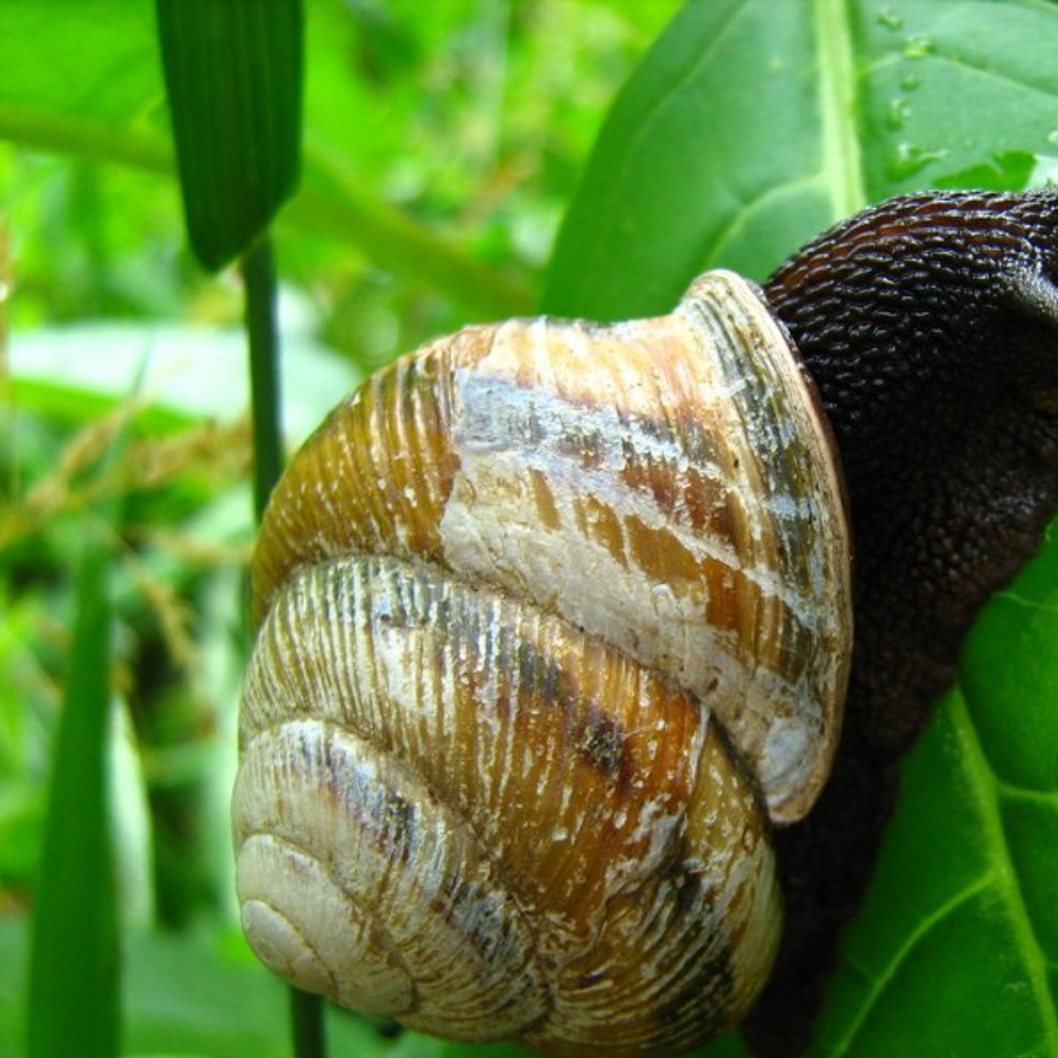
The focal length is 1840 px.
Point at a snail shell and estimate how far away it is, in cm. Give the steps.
Position in the image: (547, 682)
Edges: (441, 1034), (702, 277)
Apparent size = sqrt((702 - 441)^2 + (1034 - 277)^2) = 801 px
True size ≈ 2.4 cm
Depth = focal length * true size / apparent size = 1840 * 2.4 / 801 = 5.5 cm
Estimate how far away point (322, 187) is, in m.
0.08
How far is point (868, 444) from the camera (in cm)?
6.1
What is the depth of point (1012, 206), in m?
0.06
